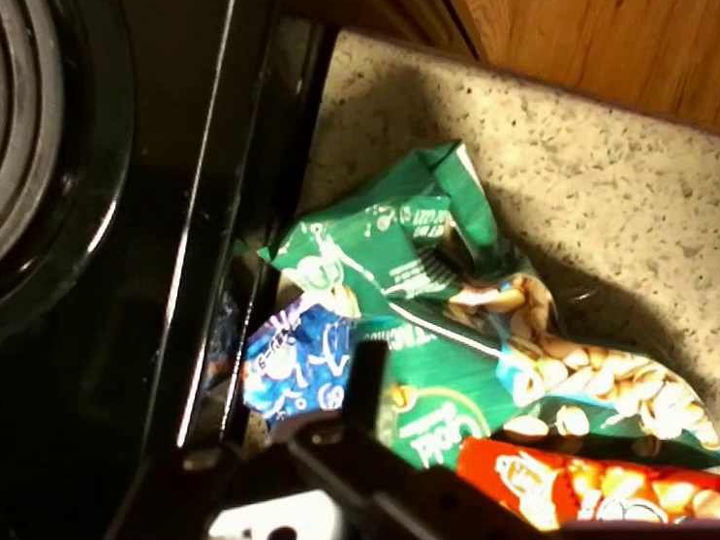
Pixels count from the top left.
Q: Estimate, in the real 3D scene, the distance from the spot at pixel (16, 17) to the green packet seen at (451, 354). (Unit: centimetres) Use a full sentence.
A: The actual distance between the spot at pixel (16, 17) and the green packet seen at (451, 354) is close to 20.7 centimeters.
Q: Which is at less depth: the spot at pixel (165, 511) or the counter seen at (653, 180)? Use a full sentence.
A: Between the spot at pixel (165, 511) and the counter seen at (653, 180), the lens is nearest to the spot at pixel (165, 511).
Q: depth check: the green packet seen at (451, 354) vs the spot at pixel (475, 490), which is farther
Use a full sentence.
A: Between the green packet seen at (451, 354) and the spot at pixel (475, 490), the more distant from the lens is the green packet seen at (451, 354).
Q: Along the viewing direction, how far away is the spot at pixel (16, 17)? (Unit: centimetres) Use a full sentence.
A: Looking through the camera, the spot at pixel (16, 17) is about 29.0 centimeters away.
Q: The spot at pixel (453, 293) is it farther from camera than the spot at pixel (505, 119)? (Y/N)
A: N
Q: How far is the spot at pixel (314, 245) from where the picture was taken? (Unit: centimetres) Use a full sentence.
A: The spot at pixel (314, 245) sits 27.4 centimeters from the camera.
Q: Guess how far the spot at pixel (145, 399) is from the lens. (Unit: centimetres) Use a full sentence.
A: The picture puts the spot at pixel (145, 399) at a depth of 30.9 centimeters.
